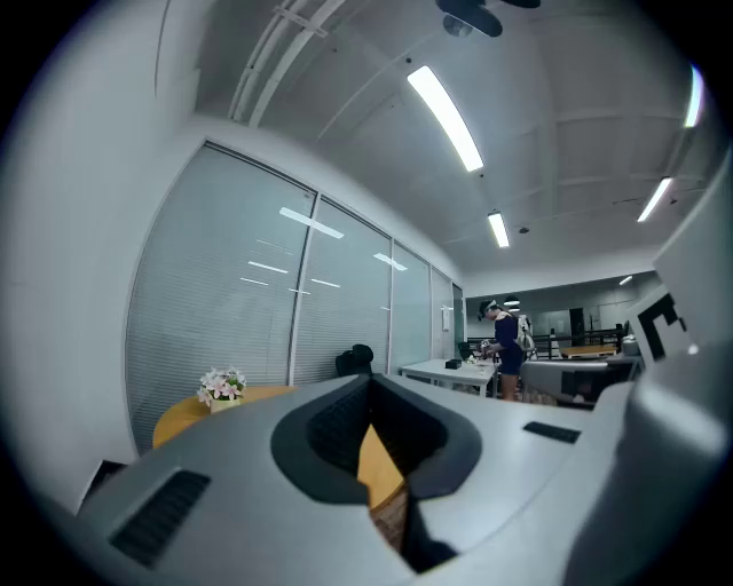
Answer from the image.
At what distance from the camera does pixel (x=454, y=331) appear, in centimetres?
I'd say 349.4 centimetres.
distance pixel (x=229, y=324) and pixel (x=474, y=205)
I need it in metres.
Around 3.978 metres.
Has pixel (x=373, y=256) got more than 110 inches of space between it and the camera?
No.
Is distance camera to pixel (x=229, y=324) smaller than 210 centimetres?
Yes.
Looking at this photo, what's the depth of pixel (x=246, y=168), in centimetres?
99.4 centimetres from the camera.
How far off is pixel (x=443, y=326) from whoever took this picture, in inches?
Close to 121.3 inches.
